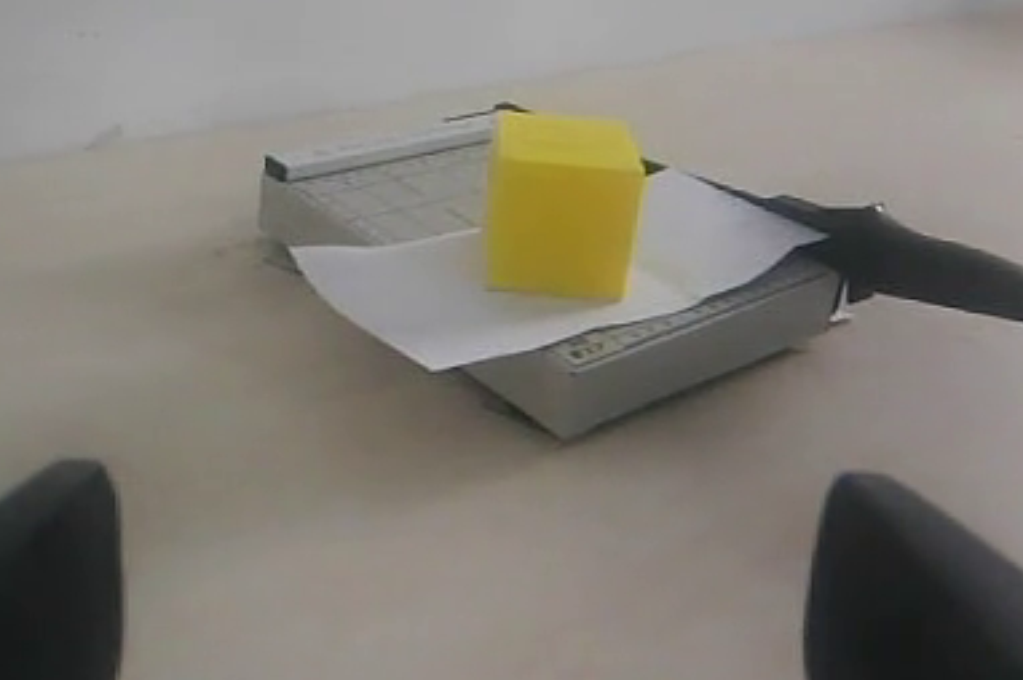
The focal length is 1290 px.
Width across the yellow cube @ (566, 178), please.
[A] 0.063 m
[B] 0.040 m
A
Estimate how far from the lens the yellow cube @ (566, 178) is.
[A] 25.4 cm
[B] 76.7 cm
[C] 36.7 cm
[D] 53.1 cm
D
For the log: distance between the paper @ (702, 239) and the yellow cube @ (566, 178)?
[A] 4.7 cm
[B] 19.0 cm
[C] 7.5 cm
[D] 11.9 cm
D
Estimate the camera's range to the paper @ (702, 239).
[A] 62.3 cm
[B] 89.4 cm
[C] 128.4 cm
A
